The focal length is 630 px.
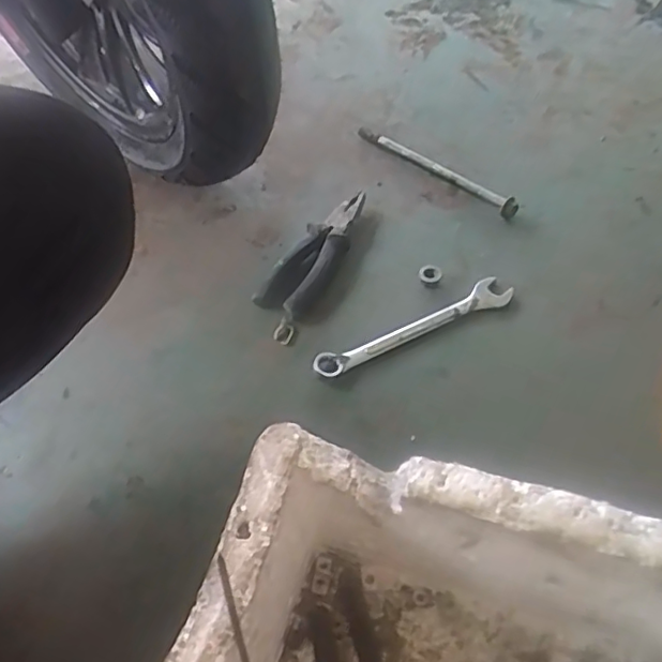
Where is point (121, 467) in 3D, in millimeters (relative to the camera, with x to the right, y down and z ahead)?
(-173, 113, 521)

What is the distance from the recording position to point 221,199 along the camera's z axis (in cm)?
71.1

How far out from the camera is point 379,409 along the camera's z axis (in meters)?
0.543

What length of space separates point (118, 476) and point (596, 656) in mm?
367

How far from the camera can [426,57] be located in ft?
2.893

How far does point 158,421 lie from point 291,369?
0.408ft

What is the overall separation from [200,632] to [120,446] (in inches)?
10.89

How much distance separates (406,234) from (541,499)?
397 millimetres

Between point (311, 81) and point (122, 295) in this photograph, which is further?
point (311, 81)

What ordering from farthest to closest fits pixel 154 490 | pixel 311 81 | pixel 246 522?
1. pixel 311 81
2. pixel 154 490
3. pixel 246 522

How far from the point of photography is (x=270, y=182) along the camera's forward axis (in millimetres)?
725

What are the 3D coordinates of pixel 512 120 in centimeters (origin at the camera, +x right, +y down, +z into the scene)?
(22.2, -25.7, 77.1)

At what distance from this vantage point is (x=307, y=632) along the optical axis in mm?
396

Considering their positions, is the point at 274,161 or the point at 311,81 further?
the point at 311,81

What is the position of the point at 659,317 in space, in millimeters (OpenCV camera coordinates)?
(299, -12, 575)

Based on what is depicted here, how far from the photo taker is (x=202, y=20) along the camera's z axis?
0.438 m

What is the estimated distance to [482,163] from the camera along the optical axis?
70.5 centimetres

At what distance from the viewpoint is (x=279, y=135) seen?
2.552ft

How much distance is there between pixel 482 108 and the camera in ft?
2.534

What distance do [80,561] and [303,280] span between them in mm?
305

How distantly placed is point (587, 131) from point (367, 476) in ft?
1.868

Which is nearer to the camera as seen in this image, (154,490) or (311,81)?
(154,490)

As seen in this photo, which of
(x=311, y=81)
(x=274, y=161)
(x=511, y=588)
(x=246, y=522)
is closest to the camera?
(x=246, y=522)
